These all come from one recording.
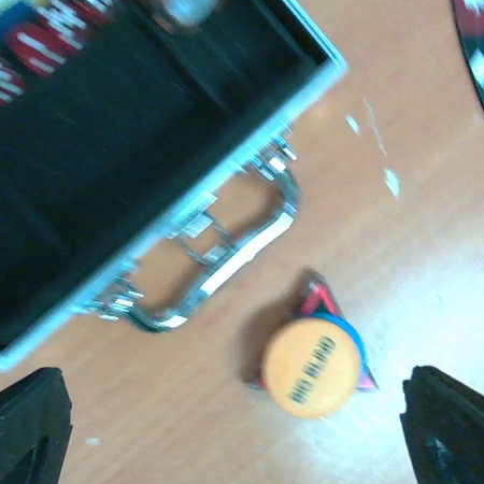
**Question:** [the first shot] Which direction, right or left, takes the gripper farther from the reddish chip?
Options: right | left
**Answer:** right

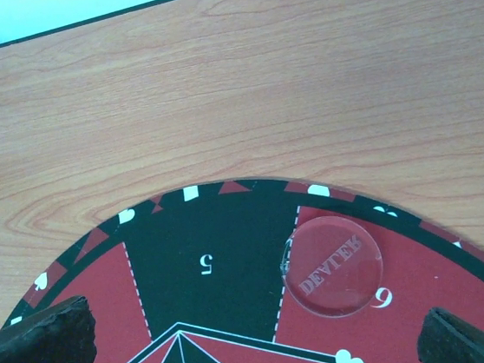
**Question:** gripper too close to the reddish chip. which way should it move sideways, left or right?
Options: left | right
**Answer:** left

